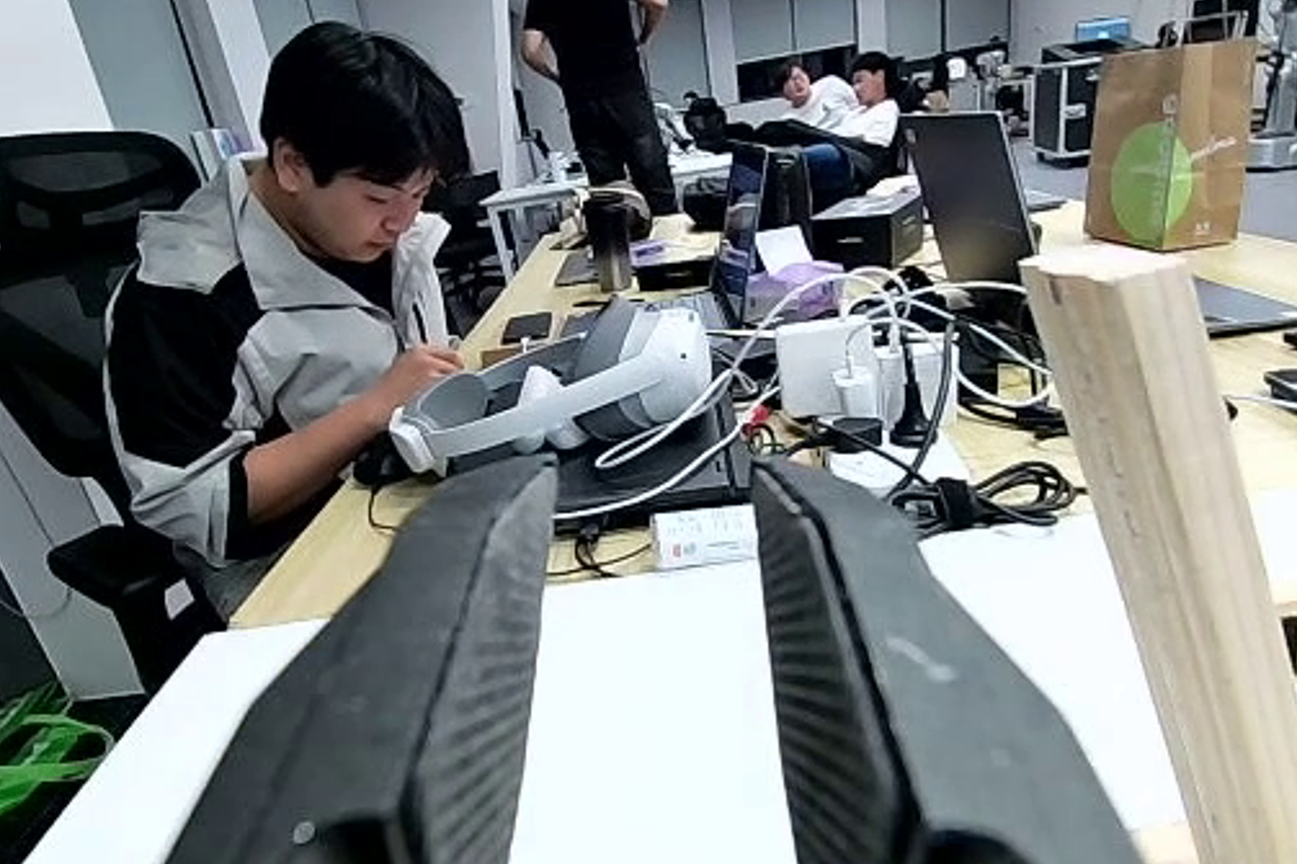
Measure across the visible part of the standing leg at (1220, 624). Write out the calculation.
Actual size ≈ 3.4 cm
Edge pixels: (1139, 649), (1275, 608)
Size in pixels = √((1275 − 1139)² + (649 − 608)²) = 142 px
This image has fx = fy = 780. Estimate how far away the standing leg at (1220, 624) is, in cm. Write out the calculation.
Distance from the camera = focal length × actual size ÷ size in pixels = 780 × 3.4 ÷ 142 = 18.7 cm
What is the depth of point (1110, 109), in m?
1.203
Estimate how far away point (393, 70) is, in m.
0.814
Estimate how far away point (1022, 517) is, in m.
0.493
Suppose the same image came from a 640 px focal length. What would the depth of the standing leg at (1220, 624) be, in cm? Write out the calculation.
Distance from the camera = focal length × actual size ÷ size in pixels = 640 × 3.4 ÷ 142 = 15.3 cm
